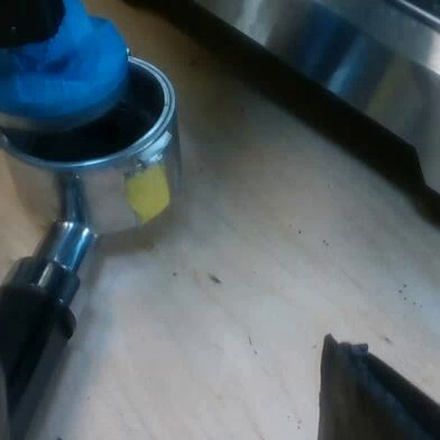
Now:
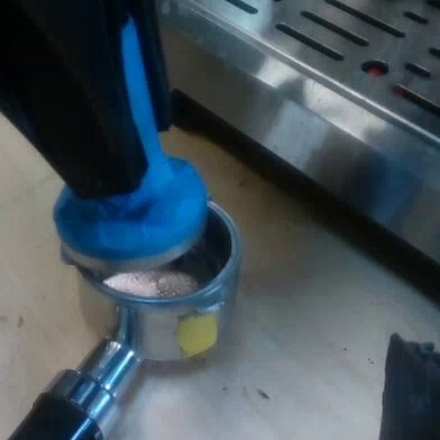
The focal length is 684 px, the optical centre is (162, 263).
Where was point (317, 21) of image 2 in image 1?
out of view
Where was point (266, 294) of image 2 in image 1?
[219, 178]
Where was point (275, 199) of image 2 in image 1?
[229, 78]
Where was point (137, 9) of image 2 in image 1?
out of view
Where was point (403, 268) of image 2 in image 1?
[361, 149]
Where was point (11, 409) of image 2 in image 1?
out of view
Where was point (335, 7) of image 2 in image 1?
out of view
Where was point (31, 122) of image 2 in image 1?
moved
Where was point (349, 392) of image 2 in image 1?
[303, 274]
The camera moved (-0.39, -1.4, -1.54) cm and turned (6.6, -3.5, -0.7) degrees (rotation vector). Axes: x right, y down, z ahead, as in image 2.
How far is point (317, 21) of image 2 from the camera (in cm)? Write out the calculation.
Match in image 1: out of view, so can't triangulate
Depth ≈ 29.5 cm
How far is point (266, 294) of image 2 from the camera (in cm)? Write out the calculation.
Match in image 1: (219, 178)
Lens distortion: small
With the camera's turn undone = (219, 178) rotated by (-6.6, 3.5, 0.7) degrees = (261, 258)
Disparity in y = 258 − 294 = -36 px
Pixels from centre = 258 − 263 = -5 px
Depth = (focal length × move down − pixels from centre × move ahead) / disparity = (684 × (-1.4) − (-5) × (-1.54)) / (-36) = (-957.6 − 7.7) / (-36) = -965.3 / (-36) = 26.8 cm
